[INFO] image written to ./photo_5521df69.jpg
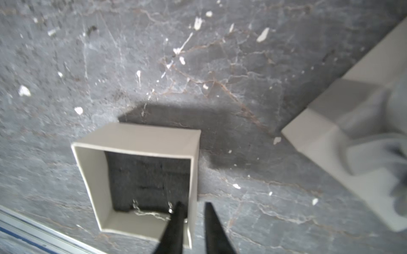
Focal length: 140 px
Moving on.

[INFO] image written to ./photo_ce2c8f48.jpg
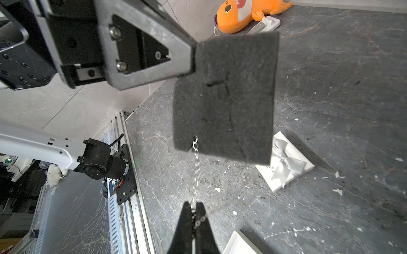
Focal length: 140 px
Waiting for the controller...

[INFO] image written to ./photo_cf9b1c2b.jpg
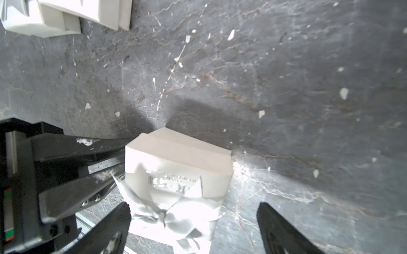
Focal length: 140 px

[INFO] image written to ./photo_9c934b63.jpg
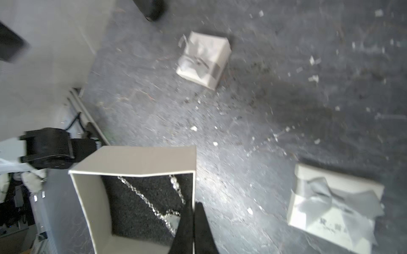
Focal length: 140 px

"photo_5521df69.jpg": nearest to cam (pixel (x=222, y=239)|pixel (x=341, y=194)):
pixel (x=222, y=239)
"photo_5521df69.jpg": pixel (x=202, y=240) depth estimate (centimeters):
15.1
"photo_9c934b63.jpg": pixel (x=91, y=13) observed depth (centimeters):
50.0
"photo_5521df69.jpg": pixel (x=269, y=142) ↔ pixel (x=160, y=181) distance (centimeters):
8.8
